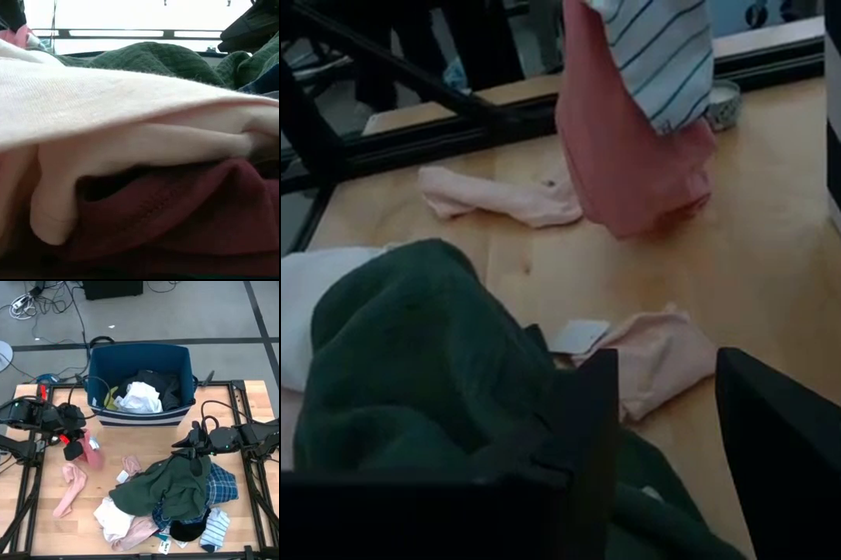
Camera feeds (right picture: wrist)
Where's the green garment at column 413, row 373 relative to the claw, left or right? left
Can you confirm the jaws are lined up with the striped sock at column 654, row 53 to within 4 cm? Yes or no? no
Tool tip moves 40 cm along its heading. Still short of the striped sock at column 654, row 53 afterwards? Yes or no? no
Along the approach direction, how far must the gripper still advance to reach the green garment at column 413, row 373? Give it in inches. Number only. 4.9
